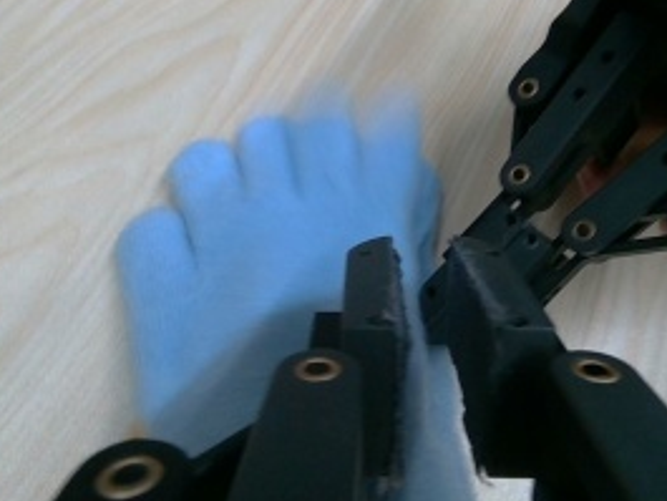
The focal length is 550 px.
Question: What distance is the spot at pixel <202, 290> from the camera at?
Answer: 5.7 inches.

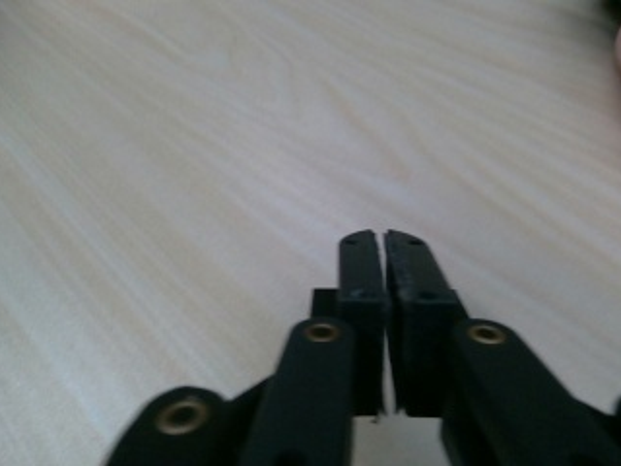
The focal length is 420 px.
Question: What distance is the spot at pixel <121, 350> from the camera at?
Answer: 5.5 inches.

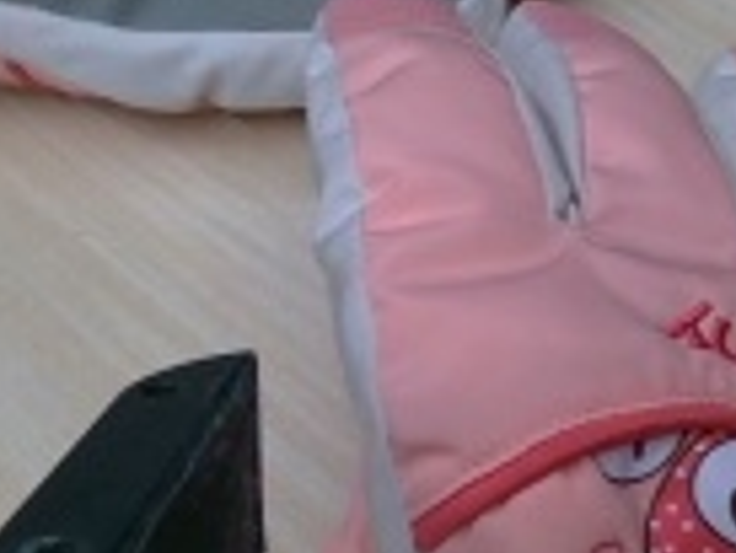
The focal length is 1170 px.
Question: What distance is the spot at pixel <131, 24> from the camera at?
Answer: 8.5 inches.

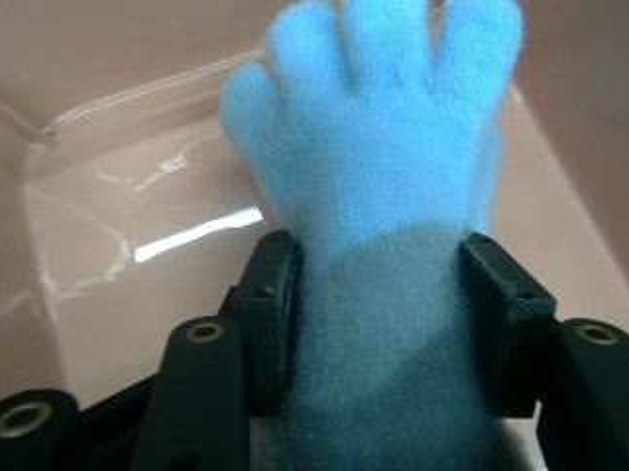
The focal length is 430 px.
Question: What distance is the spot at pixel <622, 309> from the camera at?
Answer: 5.4 inches.

